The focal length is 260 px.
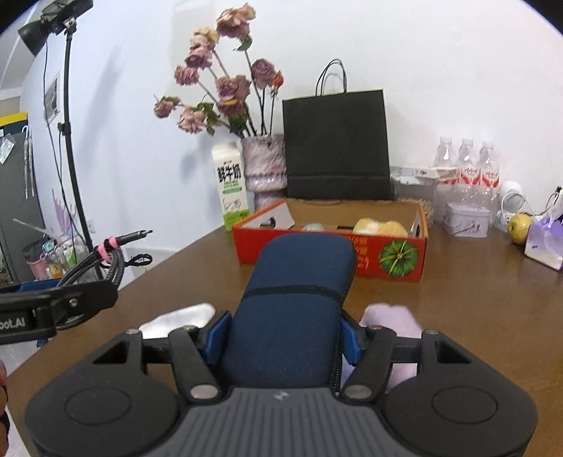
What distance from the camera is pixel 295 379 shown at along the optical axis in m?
0.096

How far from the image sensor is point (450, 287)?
328mm

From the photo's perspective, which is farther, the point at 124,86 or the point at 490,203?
the point at 124,86

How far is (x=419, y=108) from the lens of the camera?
530mm

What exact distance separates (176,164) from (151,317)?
0.724m

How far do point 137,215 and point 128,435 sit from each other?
125.8 cm

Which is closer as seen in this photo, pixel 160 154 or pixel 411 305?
pixel 411 305

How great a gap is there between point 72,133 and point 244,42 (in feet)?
4.760

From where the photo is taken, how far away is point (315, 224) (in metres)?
0.624

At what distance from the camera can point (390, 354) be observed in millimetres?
74

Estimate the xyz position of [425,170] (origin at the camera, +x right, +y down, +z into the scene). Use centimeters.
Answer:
(30.7, -17.9, 47.9)

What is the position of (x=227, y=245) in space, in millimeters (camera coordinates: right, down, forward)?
(-126, -18, 592)

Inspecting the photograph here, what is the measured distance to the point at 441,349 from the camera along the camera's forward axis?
7.6cm

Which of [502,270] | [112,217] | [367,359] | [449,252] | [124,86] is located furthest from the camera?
[112,217]

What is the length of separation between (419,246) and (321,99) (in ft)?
1.360

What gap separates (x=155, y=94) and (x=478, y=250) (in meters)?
1.153

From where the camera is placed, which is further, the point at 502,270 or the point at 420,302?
the point at 502,270

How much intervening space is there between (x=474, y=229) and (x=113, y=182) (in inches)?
57.19

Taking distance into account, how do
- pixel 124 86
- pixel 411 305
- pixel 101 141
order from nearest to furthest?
pixel 411 305, pixel 124 86, pixel 101 141

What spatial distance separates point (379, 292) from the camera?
1.140ft

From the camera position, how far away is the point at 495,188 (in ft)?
1.580

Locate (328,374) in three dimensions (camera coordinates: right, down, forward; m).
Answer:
(0.019, 0.051, 0.101)

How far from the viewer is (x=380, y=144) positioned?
1.667ft
